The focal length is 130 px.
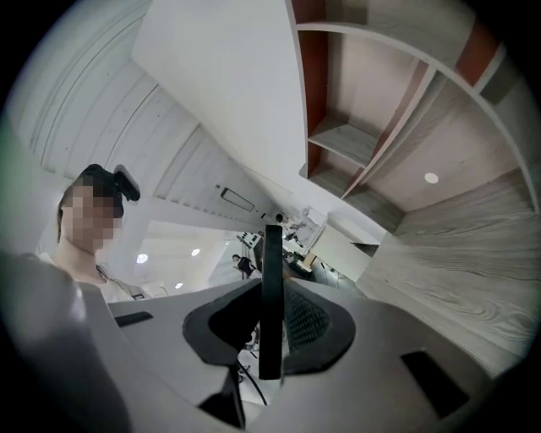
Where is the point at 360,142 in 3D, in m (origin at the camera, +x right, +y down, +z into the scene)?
(0.235, -0.192, 0.274)

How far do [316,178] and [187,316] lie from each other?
62.3 centimetres

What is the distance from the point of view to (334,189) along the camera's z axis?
1.775ft

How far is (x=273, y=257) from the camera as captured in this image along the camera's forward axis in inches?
4.05

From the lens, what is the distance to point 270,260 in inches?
4.00

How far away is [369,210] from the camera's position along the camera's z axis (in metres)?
0.49

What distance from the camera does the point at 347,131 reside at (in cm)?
28.8

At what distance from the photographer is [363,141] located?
0.893 ft

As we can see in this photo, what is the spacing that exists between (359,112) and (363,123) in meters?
0.03

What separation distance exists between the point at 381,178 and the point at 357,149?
217mm

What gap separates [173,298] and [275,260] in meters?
0.08

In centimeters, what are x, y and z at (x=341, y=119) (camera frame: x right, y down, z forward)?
(20.2, -27.5, 29.3)

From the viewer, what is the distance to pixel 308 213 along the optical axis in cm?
139.4

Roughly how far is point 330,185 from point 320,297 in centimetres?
56.4

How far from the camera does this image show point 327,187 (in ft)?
1.81

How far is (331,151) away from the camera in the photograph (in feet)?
1.51

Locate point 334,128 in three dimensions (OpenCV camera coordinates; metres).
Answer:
(0.176, -0.242, 0.302)
